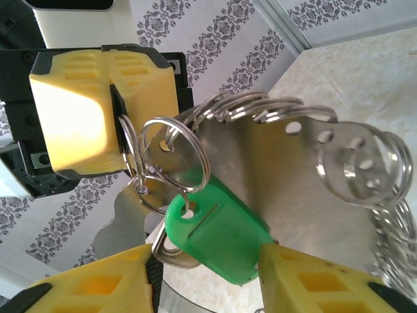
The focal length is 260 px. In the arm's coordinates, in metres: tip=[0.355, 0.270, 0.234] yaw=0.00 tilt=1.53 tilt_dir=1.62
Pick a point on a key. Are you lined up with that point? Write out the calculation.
Key: at (218, 231)
Where the gripper would land if lowered straight down: (210, 256)
Gap right in the image: about 0.012 m
Gap up in the image: about -0.002 m
Image right, in the arm's axes = (cos(yaw), sin(yaw)) = (cos(0.00), sin(0.00)) = (1.000, 0.000)
Image up, in the arm's axes = (-sin(yaw), cos(yaw)) = (0.000, 1.000)
Move = gap right * image right + gap up * image up = 0.012 * (1.000, 0.000) + (-0.002) * (0.000, 1.000) = (0.012, -0.002) m
Goal = tip + move = (0.355, 0.270) + (0.012, -0.002) = (0.367, 0.268) m
Distance to move = sqrt(0.012^2 + (-0.002)^2) = 0.012 m
Lined up (within 0.02 m)? 0.012 < 0.02, so yes
